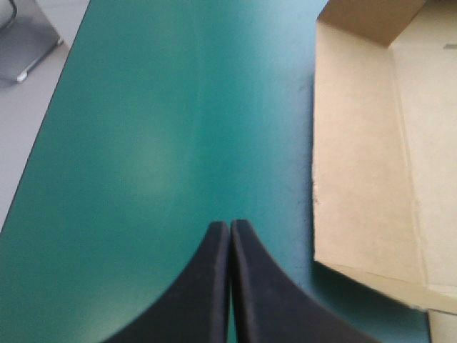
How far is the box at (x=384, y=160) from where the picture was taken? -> 13.4 inches
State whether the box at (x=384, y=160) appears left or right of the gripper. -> right
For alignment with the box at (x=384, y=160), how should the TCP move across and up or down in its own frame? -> 6.0 inches to the right; 2.1 inches down
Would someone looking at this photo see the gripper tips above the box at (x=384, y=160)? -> no
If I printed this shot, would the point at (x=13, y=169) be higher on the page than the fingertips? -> yes
